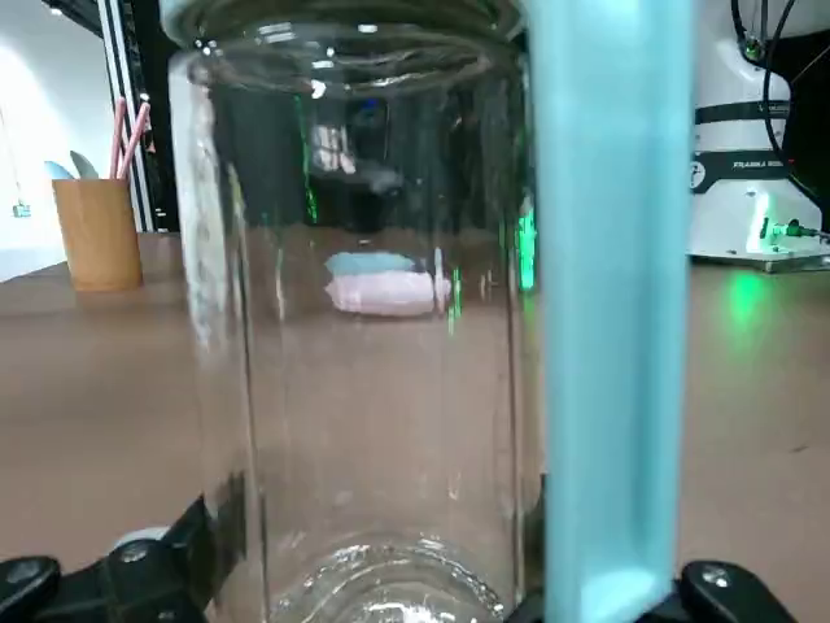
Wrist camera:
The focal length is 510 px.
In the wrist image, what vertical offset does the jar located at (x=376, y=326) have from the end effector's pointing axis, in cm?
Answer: Jog 5.5 cm up.
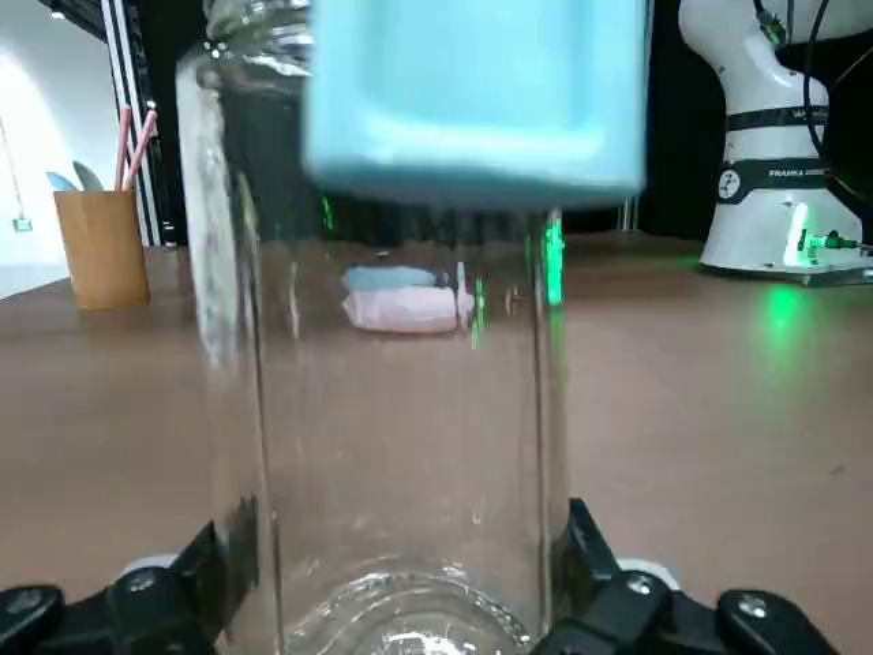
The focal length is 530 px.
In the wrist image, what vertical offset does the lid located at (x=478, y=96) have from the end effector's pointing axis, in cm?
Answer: Jog 9.7 cm up.
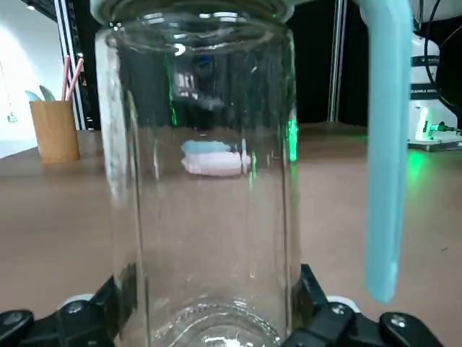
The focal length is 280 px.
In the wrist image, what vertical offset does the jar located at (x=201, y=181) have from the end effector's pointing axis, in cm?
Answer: Jog 5.6 cm up.
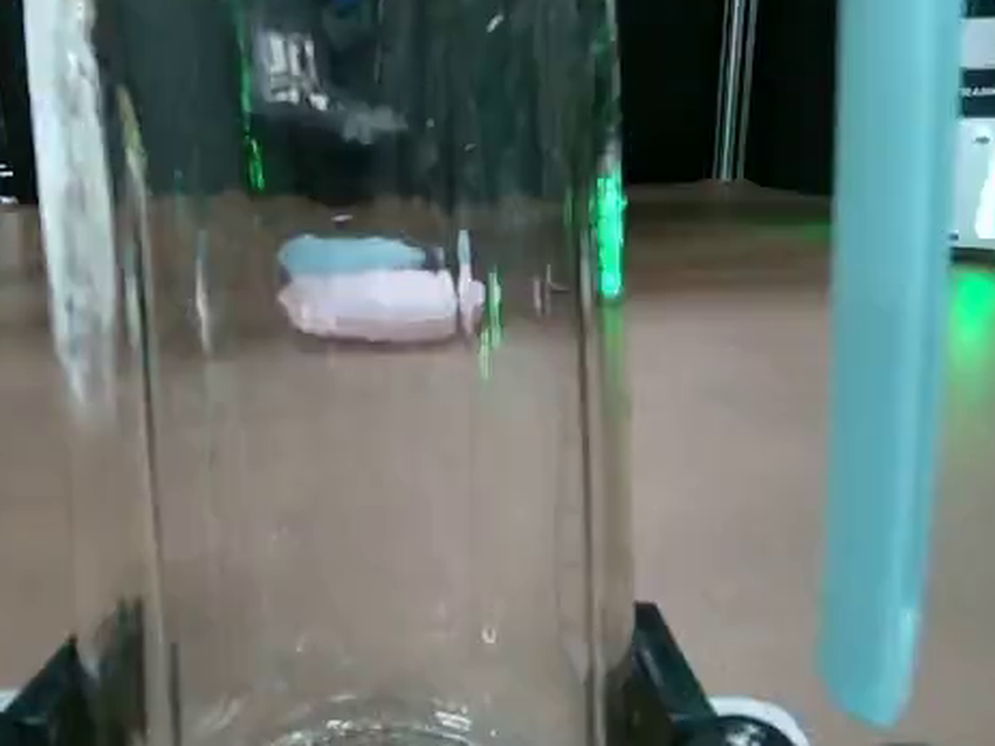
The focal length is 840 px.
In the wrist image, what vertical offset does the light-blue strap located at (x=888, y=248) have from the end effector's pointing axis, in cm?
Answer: Jog 6.9 cm up.
